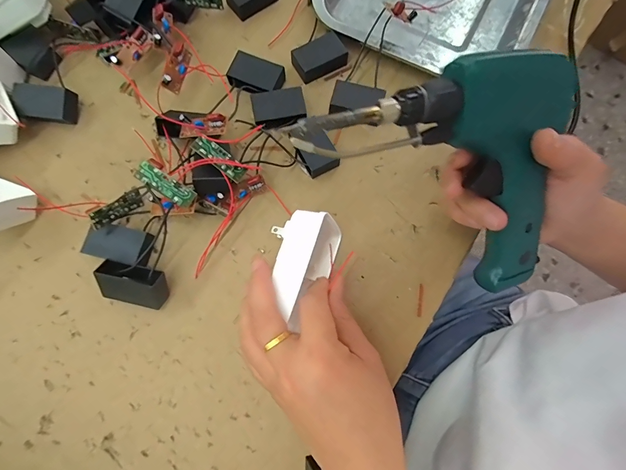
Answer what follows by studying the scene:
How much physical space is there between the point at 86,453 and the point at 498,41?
51.2cm

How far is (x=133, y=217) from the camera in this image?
0.280 m

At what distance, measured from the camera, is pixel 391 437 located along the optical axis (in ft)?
0.619

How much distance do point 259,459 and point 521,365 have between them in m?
0.203

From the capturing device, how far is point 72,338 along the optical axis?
25.6 cm

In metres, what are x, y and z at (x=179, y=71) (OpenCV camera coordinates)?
(-0.116, -0.142, 0.277)

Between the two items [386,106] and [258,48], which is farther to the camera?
[258,48]

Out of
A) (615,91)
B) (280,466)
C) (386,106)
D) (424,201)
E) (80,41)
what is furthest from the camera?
(615,91)

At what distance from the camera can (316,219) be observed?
22.7 centimetres

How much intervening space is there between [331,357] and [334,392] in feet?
0.063

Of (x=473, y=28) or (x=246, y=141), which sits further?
(x=473, y=28)

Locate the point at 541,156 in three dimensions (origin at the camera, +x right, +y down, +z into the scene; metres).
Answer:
(0.138, -0.047, 0.194)

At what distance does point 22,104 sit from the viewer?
0.937ft

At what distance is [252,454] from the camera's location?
237 mm

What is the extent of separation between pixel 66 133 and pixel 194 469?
311mm

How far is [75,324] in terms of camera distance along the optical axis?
0.260 metres

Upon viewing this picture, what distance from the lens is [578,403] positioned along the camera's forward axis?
0.601 feet

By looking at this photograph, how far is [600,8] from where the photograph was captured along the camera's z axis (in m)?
0.344

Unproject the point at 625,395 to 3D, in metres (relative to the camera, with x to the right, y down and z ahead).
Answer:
(0.169, 0.087, 0.173)

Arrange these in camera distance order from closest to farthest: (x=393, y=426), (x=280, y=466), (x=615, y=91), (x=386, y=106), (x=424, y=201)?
(x=386, y=106)
(x=393, y=426)
(x=280, y=466)
(x=424, y=201)
(x=615, y=91)

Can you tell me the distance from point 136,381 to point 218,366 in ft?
0.208

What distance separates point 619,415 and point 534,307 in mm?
210
